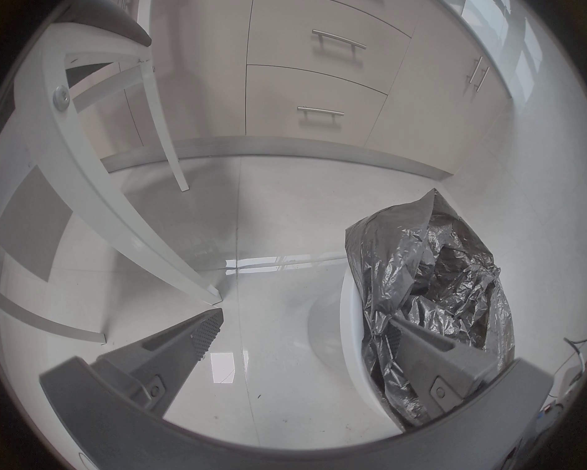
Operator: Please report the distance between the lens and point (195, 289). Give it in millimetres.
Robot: approximately 206 millimetres
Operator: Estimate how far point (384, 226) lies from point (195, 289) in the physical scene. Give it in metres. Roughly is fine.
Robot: approximately 0.25 metres
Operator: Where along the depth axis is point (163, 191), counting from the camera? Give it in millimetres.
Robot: approximately 438 millimetres
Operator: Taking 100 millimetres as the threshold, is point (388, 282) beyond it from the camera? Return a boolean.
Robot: false
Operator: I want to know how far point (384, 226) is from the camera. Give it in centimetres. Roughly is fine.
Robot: approximately 10 centimetres
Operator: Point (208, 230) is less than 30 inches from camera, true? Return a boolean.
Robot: true
